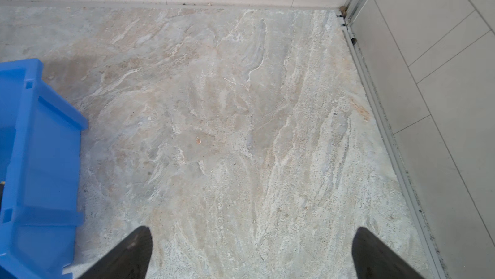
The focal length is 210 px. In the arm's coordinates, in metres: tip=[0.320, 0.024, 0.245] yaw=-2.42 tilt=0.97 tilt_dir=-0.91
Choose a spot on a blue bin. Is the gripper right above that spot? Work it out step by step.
Blue bin: pixel (22, 126)
Where the gripper would land: (238, 233)
Gap right in the image: about -0.238 m
Gap up in the image: about 0.090 m
Image right, in the arm's axes = (cos(yaw), sin(yaw)) = (cos(-2.42), sin(-2.42)) = (-0.751, -0.661)
Image up, in the arm's axes = (-sin(yaw), cos(yaw)) = (0.661, -0.751)
Move = gap right * image right + gap up * image up = -0.238 * (-0.751, -0.661) + 0.090 * (0.661, -0.751) = (0.238, 0.090) m
New position = tip + move = (0.320, 0.024) + (0.238, 0.090) = (0.558, 0.114) m
Length of the move = sqrt(0.238^2 + 0.090^2) = 0.254 m
Lined up (within 0.02 m)? 0.254 >= 0.02, so no
